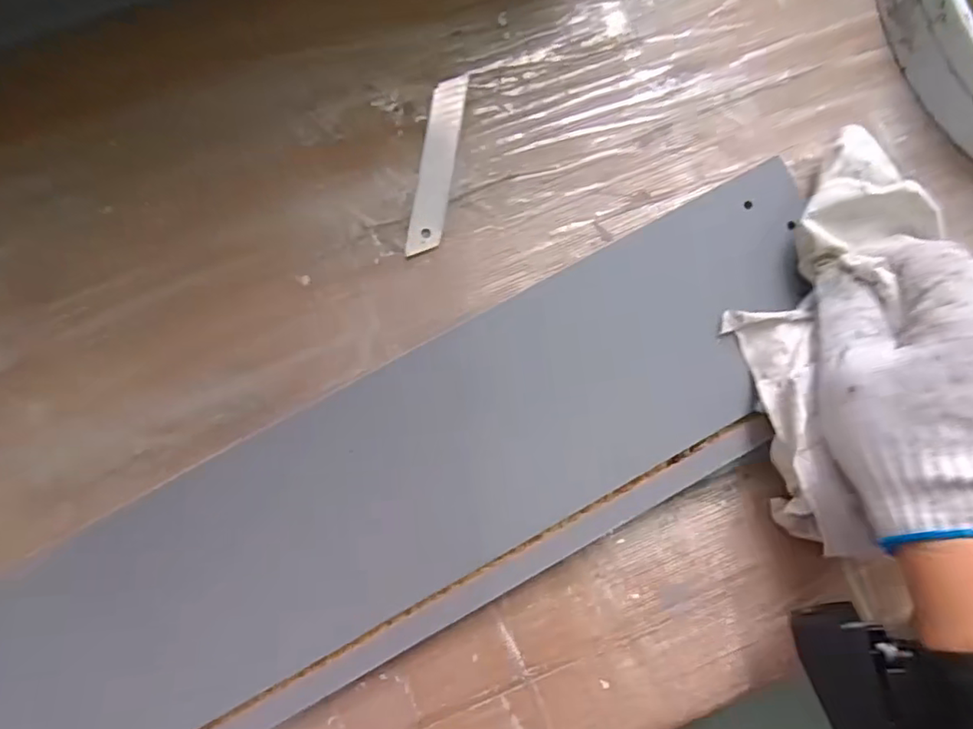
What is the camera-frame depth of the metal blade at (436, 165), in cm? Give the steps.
Opposite edges: (453, 78), (421, 253)
Physical size across the line of sight ≈ 9.5 cm
Apparent size = √((453 - 421)² + (253 - 78)²) = 178 px
Focal length ≈ 590 px
Depth = focal length · physical size / apparent size = 590 · 9.5 / 178 = 31.5 cm
